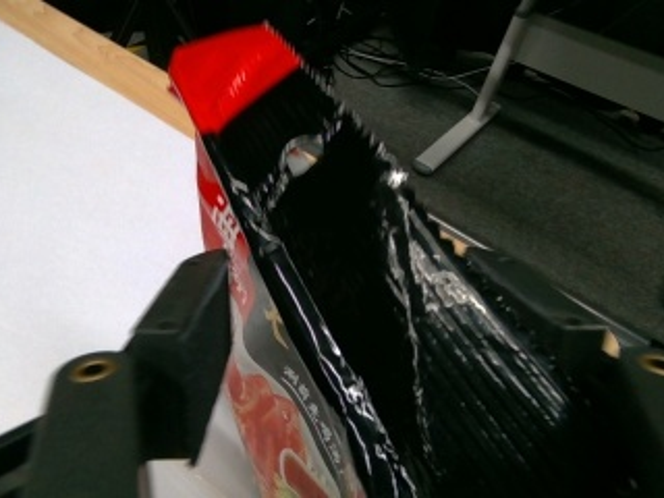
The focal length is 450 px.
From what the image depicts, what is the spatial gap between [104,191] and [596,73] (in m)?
1.489

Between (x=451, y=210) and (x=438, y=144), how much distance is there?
266 mm

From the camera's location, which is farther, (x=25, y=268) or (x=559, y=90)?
(x=559, y=90)

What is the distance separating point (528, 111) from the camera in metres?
1.760

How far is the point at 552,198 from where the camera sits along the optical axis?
146.8 cm

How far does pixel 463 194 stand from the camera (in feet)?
4.659

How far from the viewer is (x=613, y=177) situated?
1.576m

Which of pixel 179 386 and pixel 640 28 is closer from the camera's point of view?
pixel 179 386

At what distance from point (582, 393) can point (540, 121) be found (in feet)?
6.188

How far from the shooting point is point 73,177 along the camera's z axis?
35.5 cm

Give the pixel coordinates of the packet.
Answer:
[324,270]

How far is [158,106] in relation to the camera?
0.429 m

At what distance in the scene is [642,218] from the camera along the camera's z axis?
57.55 inches

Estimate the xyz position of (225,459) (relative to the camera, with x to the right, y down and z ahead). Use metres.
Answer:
(-0.059, 0.116, 0.244)

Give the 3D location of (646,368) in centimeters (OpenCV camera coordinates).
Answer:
(4.3, 1.7, 6.5)

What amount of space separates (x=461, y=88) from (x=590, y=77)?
1.604 ft

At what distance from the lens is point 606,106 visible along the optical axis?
5.817 ft
